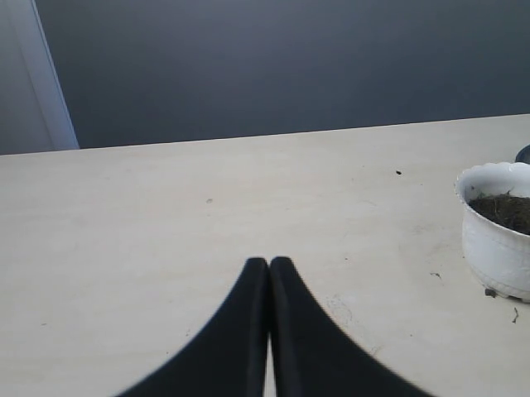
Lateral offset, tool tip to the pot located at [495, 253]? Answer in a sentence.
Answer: The side offset from the fingertips to the pot located at [495, 253] works out to 0.197 meters right.
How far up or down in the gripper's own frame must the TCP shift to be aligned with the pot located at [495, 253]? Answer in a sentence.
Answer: The gripper's vertical error to the pot located at [495, 253], expressed in its own frame, is 0.111 meters down.
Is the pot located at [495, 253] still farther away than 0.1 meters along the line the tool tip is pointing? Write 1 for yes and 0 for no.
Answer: 1
